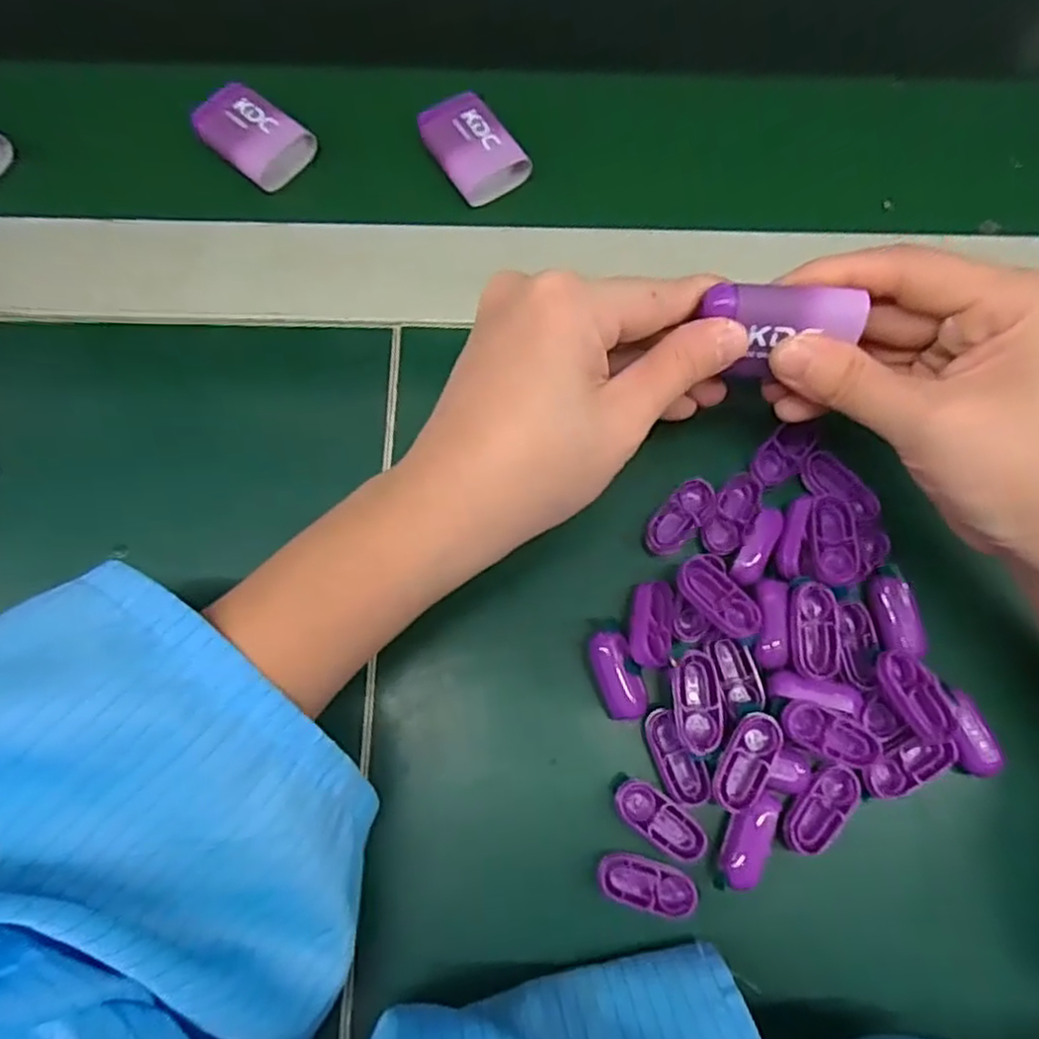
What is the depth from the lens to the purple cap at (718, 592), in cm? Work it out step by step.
Edges: (686, 560), (752, 638)
Real size across the view ≈ 3.8 cm
Size in pixels = √((752 − 686)² + (638 − 560)²) = 102 px
Focal length ≈ 700 px
Distance from the camera = focal length × real size / size in pixels = 700 × 3.8 / 102 = 26.1 cm
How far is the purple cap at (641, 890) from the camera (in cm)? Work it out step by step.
Edges: (596, 868), (698, 901)
Real size across the view ≈ 3.7 cm
Size in pixels = √((698 − 596)² + (901 − 868)²) = 107 px
Distance from the camera = focal length × real size / size in pixels = 700 × 3.7 / 107 = 24.2 cm
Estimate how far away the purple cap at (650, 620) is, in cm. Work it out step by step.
Edges: (652, 581), (648, 669)
Real size across the view ≈ 3.2 cm
Size in pixels = √((652 − 648)² + (669 − 581)²) = 88 px
Distance from the camera = focal length × real size / size in pixels = 700 × 3.2 / 88 = 25.5 cm
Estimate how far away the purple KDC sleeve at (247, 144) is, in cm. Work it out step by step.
Edges: (207, 97), (300, 173)
Real size across the view ≈ 5.5 cm
Size in pixels = √((300 − 207)² + (173 − 97)²) = 120 px
Distance from the camera = focal length × real size / size in pixels = 700 × 5.5 / 120 = 32.1 cm
